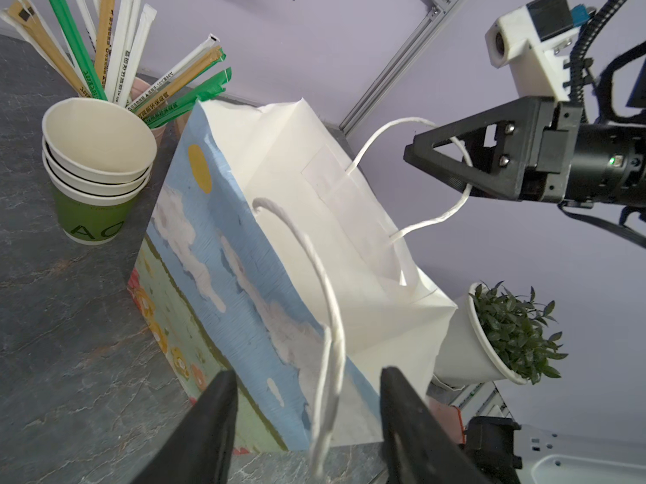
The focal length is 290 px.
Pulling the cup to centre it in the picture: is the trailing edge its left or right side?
Left
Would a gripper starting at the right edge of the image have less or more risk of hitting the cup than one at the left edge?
Less
